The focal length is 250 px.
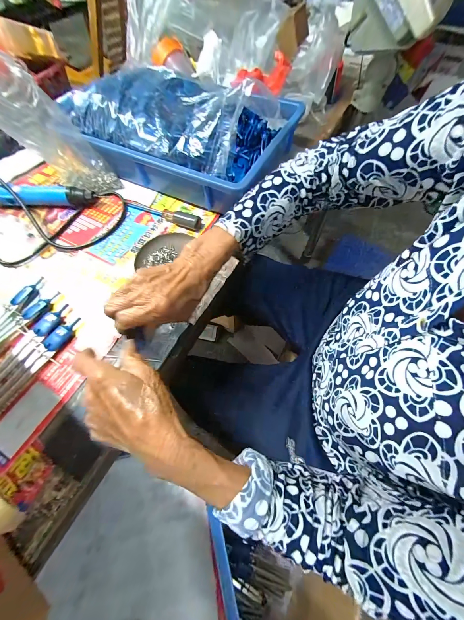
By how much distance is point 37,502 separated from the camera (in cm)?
25.7

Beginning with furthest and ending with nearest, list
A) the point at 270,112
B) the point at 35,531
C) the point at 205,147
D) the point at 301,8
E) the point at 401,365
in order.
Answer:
the point at 301,8 → the point at 270,112 → the point at 205,147 → the point at 35,531 → the point at 401,365

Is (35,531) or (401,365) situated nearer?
(401,365)

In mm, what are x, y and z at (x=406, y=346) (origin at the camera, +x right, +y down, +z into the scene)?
(148, 30, 207)

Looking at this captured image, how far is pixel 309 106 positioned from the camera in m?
0.615

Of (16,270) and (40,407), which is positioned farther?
(16,270)

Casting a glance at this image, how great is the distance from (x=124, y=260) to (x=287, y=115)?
445mm

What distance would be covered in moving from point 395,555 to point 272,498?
3.41 inches

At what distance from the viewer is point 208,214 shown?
1.533ft

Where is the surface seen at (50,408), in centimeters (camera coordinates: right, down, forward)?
(-22.9, 12.4, 30.9)

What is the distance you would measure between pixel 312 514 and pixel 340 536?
2.5cm

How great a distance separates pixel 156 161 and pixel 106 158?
5.61 inches

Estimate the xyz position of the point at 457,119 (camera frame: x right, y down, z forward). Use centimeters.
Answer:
(16.8, -14.2, 18.3)

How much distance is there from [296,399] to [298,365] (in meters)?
0.060

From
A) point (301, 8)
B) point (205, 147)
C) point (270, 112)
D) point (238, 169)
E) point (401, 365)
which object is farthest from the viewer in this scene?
point (301, 8)

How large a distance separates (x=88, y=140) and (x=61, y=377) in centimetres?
42.7

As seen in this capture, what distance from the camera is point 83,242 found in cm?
44.7

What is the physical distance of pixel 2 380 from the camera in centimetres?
32.5

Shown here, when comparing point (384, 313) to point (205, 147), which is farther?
point (205, 147)

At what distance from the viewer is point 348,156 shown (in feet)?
0.843

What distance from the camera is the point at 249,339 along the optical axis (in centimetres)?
49.8

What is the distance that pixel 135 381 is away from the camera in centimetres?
21.0

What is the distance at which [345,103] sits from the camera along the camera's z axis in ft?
2.113
